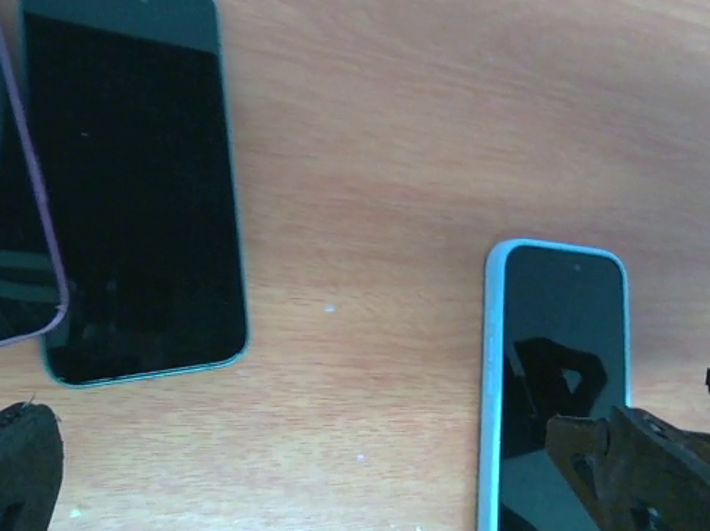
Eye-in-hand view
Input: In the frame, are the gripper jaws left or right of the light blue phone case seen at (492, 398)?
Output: left
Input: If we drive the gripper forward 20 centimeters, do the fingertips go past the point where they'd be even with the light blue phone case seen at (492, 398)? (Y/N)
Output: Y
